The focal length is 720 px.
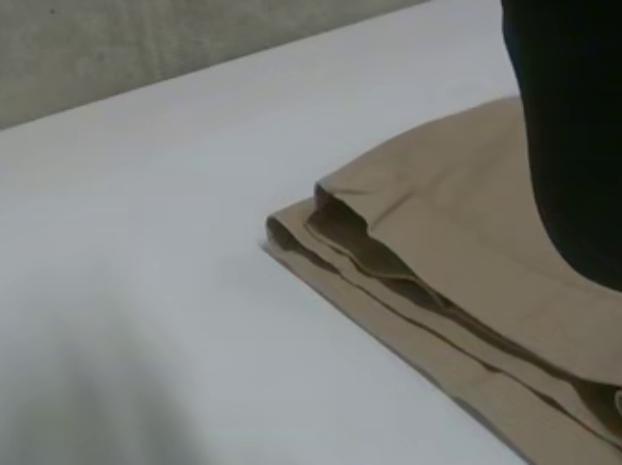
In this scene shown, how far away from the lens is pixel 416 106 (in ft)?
1.766

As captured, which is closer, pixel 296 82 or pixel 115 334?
pixel 115 334

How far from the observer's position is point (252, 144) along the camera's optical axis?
517mm

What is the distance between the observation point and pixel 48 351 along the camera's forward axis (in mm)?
343

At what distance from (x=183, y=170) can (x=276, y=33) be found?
0.839 feet

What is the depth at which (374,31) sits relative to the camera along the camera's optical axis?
2.286ft

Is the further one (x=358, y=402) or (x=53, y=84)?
(x=53, y=84)

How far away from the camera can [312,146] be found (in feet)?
1.644

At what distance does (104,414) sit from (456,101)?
0.352m

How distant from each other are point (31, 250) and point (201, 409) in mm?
175

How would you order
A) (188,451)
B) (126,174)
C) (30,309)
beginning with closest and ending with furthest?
(188,451), (30,309), (126,174)

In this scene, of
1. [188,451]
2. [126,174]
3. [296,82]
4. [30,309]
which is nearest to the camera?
[188,451]

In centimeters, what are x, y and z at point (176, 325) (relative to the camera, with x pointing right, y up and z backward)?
(-6.8, -4.6, -35.5)

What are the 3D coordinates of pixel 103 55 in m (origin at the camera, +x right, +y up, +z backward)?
(-0.185, 0.158, -0.611)

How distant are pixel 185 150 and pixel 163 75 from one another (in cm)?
16.1

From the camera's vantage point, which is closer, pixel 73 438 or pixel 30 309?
pixel 73 438

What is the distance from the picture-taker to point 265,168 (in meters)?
0.484

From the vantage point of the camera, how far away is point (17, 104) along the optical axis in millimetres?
587

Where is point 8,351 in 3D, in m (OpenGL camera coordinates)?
(-0.150, -0.059, -0.344)

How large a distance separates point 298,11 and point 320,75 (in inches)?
4.58

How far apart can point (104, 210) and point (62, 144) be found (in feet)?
0.393

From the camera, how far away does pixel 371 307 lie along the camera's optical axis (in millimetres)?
352

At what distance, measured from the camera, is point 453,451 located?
279 millimetres
